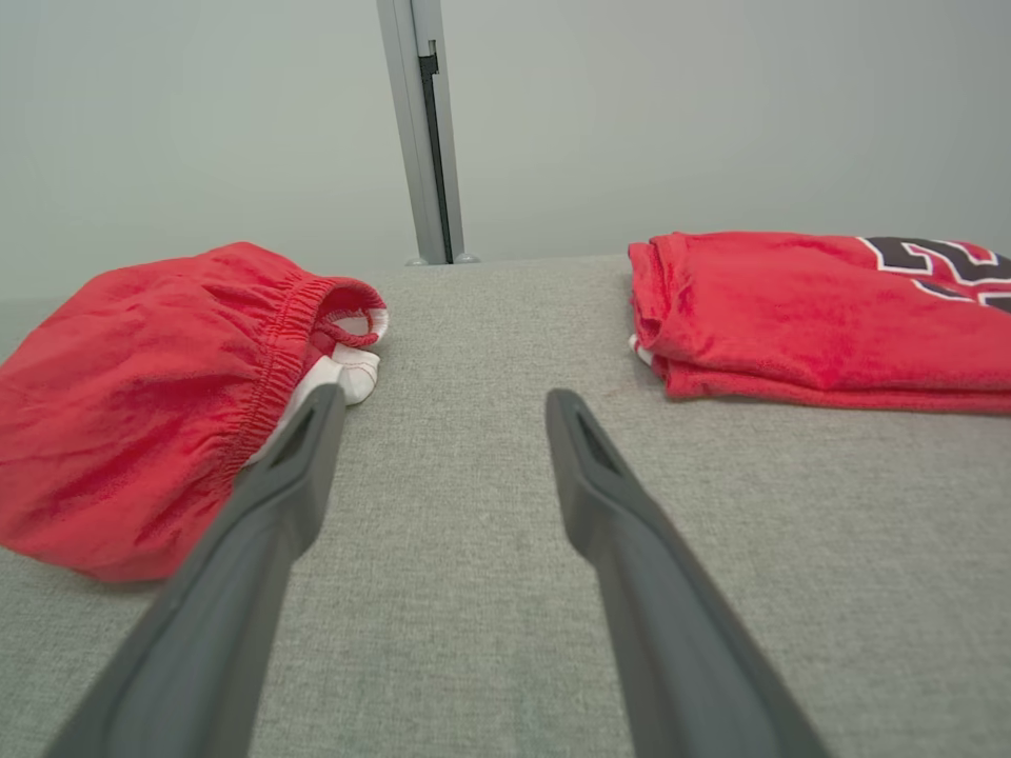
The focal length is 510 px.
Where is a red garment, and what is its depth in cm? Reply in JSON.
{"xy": [99, 440], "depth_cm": 17.7}
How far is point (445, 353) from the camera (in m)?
0.293
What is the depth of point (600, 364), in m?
0.270
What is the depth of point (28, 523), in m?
0.171
